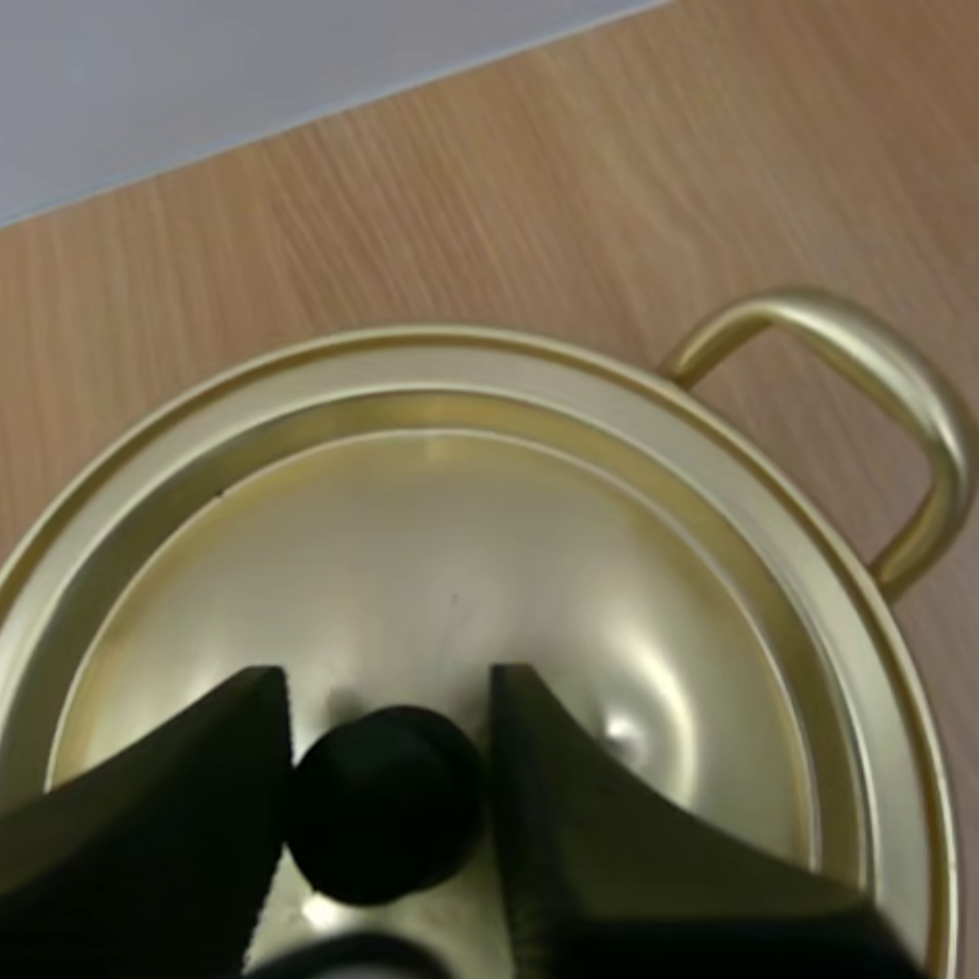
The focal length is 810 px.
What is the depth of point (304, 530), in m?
0.150
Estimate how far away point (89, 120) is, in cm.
23.1
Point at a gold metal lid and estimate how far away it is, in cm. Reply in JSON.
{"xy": [386, 514], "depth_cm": 14.8}
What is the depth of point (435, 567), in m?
0.145
